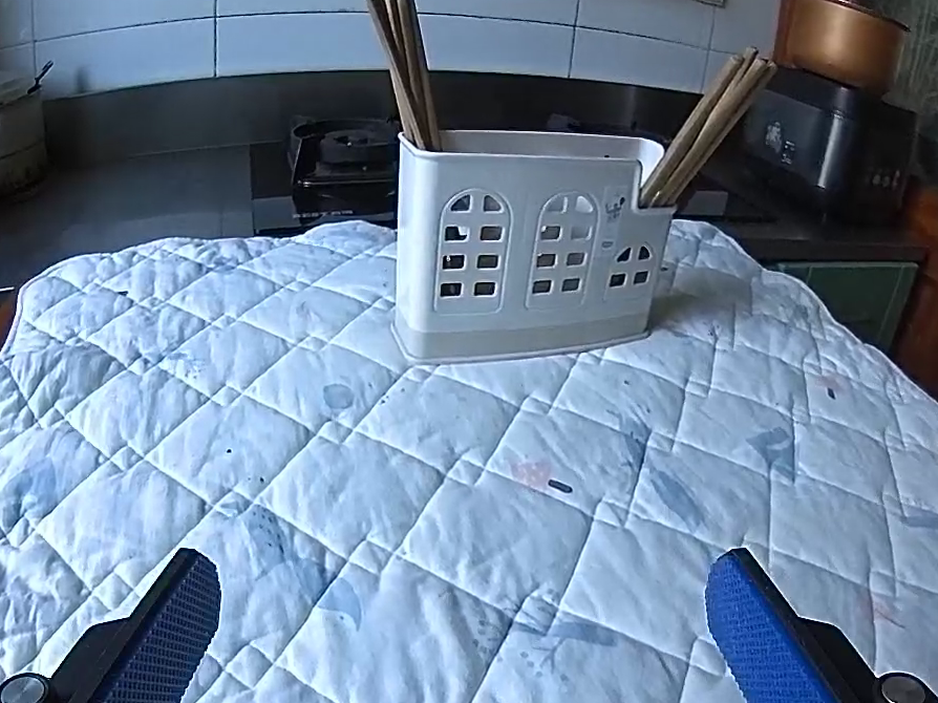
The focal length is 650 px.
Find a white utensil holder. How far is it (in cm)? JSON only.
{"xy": [528, 250], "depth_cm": 40.6}
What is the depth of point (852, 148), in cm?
87.2
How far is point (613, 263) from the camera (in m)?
0.436
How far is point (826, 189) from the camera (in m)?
0.927
